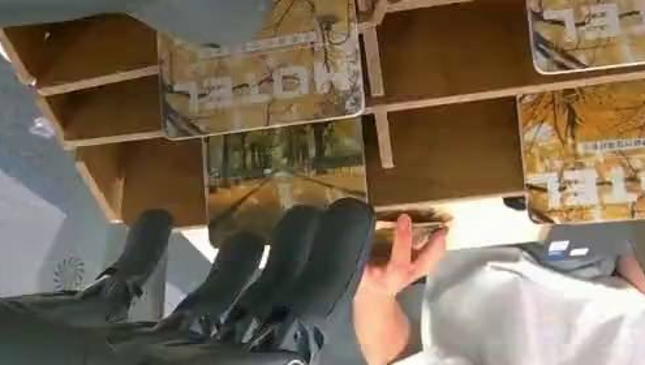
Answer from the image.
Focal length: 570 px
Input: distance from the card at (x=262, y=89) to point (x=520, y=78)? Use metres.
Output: about 0.078 m
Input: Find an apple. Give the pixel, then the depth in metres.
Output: not visible
